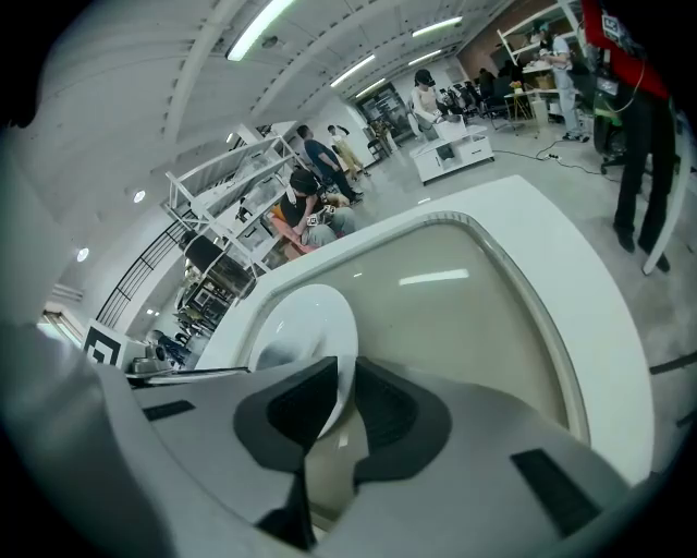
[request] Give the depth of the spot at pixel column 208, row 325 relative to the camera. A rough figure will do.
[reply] About 231 cm.
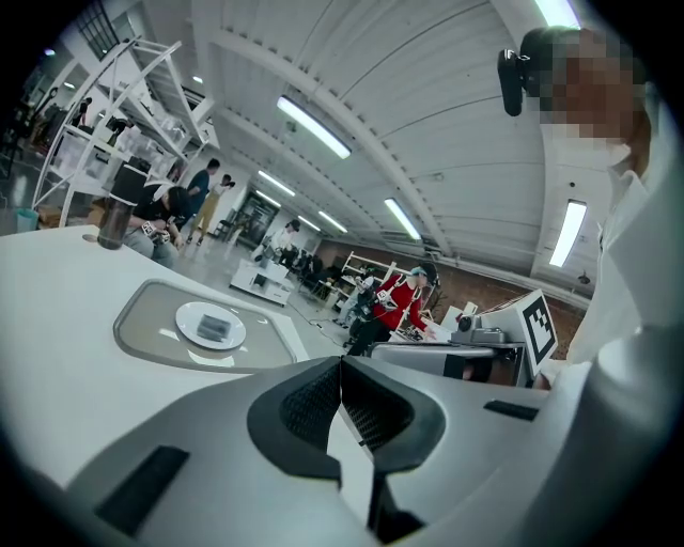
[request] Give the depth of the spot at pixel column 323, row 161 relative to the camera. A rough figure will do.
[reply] About 301 cm.
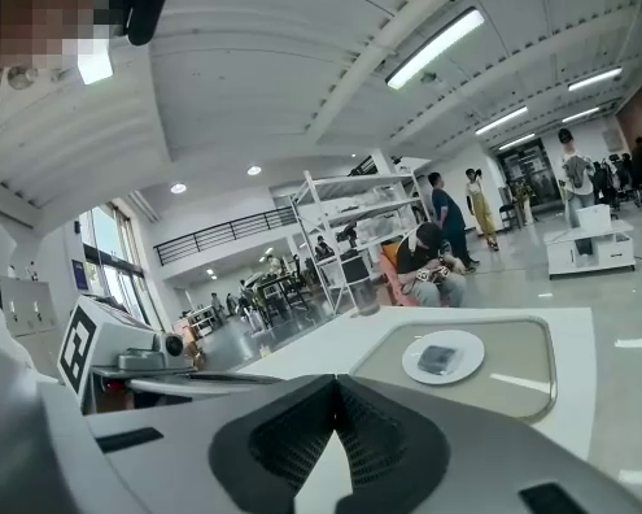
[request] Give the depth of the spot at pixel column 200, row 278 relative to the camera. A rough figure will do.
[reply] About 563 cm.
